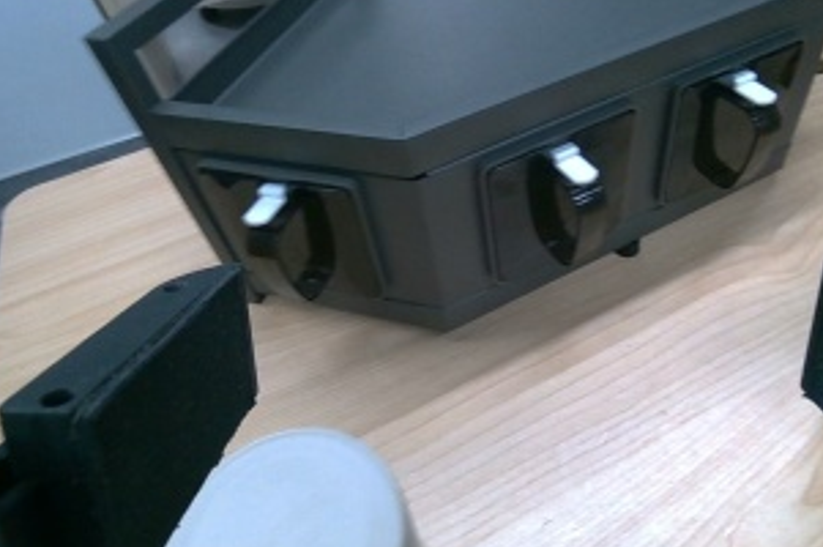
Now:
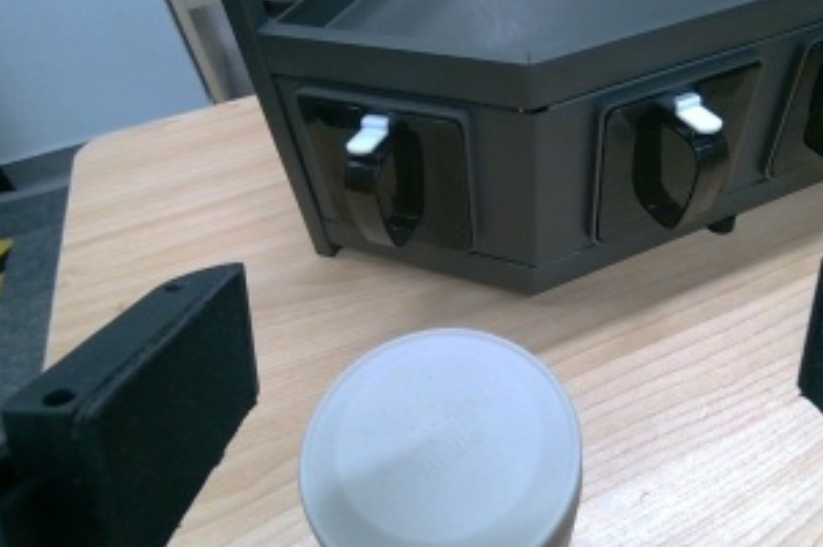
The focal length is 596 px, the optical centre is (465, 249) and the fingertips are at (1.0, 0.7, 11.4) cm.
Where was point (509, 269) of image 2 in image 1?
[420, 311]
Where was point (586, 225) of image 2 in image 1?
[487, 268]
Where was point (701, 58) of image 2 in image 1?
[575, 112]
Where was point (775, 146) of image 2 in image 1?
[664, 178]
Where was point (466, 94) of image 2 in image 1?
[352, 164]
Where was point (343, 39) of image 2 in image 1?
[232, 118]
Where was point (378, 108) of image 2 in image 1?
[274, 178]
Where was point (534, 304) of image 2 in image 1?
[450, 340]
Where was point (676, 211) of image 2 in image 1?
[571, 249]
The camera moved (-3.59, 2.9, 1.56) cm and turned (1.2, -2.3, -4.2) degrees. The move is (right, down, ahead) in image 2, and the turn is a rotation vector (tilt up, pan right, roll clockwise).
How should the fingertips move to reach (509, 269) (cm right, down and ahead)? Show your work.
In image 1: (420, 311)
Lens distortion: small
With the camera's turn undone = (420, 311) rotated by (-1.2, 2.3, 4.2) degrees = (439, 321)
Parallax in x = 439 - 509 = -70 px
Pixels from centre = 439 - 465 = -26 px
Depth = (focal length * move right - pixels from centre * move ahead) / parallax = (596 * (-3.59) - (-26) * 1.56) / (-70) = (-2139.64 - (-40.56)) / (-70) = -2099.08 / (-70) = 30.0 cm
Right of the camera = (x - centre x) * depth / focal length = (509 - 465) * 30.0 / 596 = 2.2 cm
Down from the camera = (y - centre y) * depth / focal length = (269 - 249) * 30.0 / 596 = 1.0 cm
Offset = (right, down, depth) - fingertips = (2.2, 1.0, 30.0) - (1.0, 0.7, 11.4) = (1.2, 0.3, 18.6) cm
Is that point where the fingertips would close? no
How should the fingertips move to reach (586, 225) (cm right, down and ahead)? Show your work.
In image 1: (487, 268)
Lens distortion: small
With the camera's turn undone = (487, 268) rotated by (-1.2, 2.3, 4.2) degrees = (509, 283)
Parallax in x = 509 - 586 = -77 px
Pixels from centre = 509 - 465 = 44 px
Depth = (focal length * move right - pixels from centre * move ahead) / parallax = (596 * (-3.59) - 44 * 1.56) / (-77) = (-2139.64 - 68.64) / (-77) = -2208.28 / (-77) = 28.7 cm
Right of the camera = (x - centre x) * depth / focal length = (586 - 465) * 28.7 / 596 = 5.8 cm
Down from the camera = (y - centre y) * depth / focal length = (225 - 249) * 28.7 / 596 = -1.2 cm
Offset = (right, down, depth) - fingertips = (5.8, -1.2, 28.7) - (1.0, 0.7, 11.4) = (4.8, -1.9, 17.3) cm
Is that point where the fingertips would close? no
